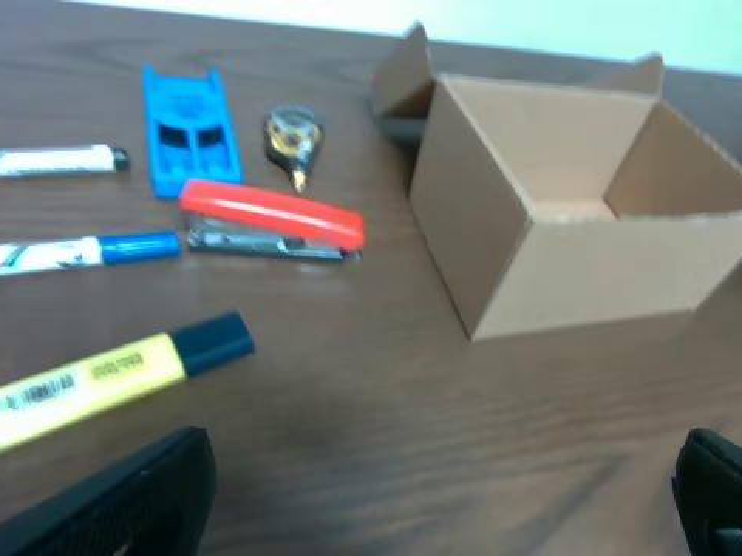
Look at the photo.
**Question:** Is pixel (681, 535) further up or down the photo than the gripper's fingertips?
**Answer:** In the photo, pixel (681, 535) appears further down.

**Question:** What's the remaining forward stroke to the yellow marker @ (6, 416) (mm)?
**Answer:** Approximately 82mm.

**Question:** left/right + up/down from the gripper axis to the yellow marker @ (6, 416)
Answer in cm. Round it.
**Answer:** The in-plane displacement from the gripper axis to the yellow marker @ (6, 416) amounts to 17cm left and 6cm down.

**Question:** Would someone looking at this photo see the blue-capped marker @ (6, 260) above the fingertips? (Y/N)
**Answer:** Y.

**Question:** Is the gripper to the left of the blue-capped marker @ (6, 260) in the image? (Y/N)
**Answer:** N

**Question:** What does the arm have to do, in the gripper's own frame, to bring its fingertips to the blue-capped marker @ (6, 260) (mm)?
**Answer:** The gripper should go 216mm left, 28mm down and 154mm forward.

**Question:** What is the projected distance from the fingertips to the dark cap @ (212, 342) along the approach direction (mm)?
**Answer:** Something like 133mm.

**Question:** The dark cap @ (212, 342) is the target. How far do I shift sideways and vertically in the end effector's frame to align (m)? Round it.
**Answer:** To line the gripper up with the dark cap @ (212, 342) in its own frame, it should move 0.11m left and 0.06m down.

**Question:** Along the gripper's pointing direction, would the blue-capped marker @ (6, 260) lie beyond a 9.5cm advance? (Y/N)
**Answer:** Y

